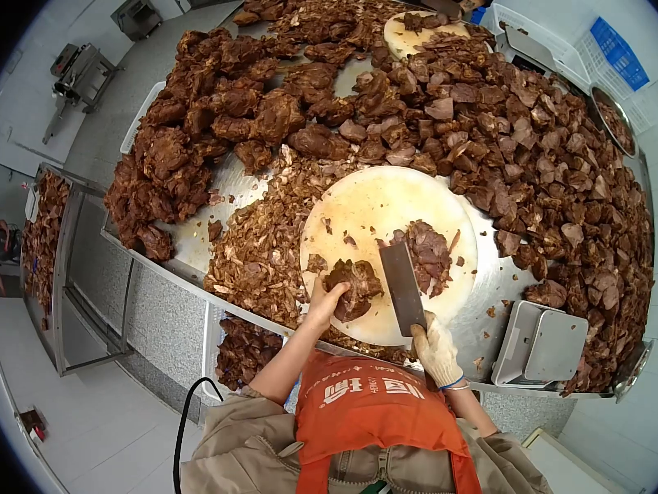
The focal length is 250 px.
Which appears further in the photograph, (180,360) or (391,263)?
(180,360)

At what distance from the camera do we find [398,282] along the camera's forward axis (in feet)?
1.469

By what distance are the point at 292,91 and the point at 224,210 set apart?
1.225 feet

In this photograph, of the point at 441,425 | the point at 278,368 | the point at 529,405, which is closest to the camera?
the point at 441,425

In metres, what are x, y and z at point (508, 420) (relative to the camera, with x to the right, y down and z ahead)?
(1.330, 1.330, 1.222)

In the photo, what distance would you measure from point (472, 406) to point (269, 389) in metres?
0.352

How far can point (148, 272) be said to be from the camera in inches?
62.52

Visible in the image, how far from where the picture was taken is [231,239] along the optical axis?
62.4 centimetres

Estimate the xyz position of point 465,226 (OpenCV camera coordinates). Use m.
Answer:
(0.342, -0.054, 0.570)

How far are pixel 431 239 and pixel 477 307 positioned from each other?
23.9cm

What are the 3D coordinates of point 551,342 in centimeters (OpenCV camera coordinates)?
(52.0, 22.7, 39.2)

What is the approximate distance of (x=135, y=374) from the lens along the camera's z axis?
4.910 feet

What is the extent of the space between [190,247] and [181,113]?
0.382 metres

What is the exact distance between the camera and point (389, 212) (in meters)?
0.596

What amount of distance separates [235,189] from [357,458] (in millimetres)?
682

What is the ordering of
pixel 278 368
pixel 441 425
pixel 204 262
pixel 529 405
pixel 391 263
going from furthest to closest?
pixel 529 405 > pixel 204 262 > pixel 391 263 > pixel 278 368 > pixel 441 425

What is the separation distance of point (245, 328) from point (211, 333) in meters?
0.171

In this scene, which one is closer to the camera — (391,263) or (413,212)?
(391,263)

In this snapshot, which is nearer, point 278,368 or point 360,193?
point 278,368

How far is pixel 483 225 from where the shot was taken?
1.981 ft

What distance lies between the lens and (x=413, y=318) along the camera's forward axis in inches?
16.90

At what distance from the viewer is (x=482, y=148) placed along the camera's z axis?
19.42 inches

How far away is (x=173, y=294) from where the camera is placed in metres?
1.549
